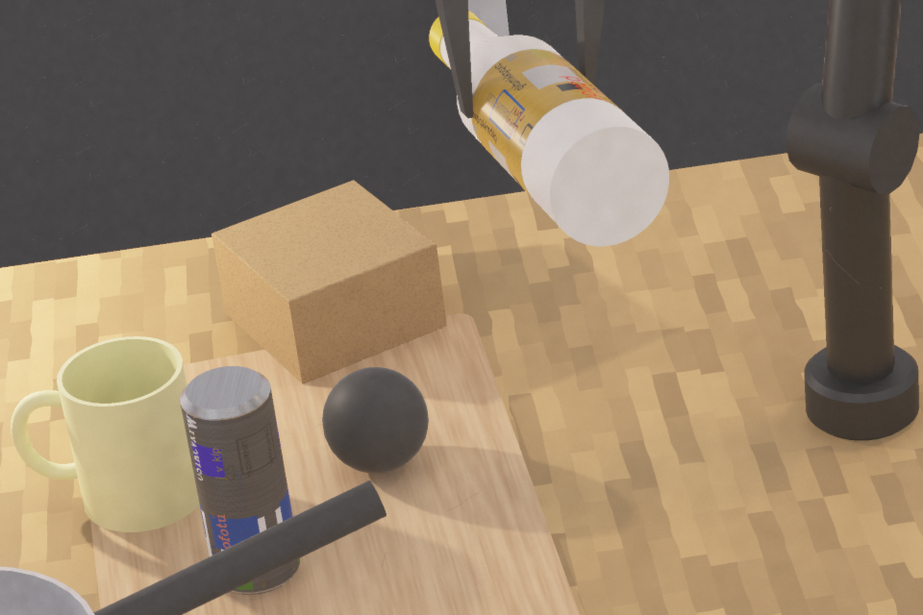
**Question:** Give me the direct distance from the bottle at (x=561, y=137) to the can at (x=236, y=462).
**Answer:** About 39 cm.

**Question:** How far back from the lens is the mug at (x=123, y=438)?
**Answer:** About 168 cm.

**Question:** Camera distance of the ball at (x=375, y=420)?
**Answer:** About 170 cm.

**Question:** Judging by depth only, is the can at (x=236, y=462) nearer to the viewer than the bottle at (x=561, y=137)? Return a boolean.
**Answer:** False

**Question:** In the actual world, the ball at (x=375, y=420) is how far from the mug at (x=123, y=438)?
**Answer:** About 15 cm.

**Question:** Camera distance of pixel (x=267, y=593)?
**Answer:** About 165 cm.

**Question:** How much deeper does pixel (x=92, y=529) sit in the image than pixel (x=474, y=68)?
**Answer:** About 33 cm.

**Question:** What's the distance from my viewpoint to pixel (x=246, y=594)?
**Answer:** About 165 cm.

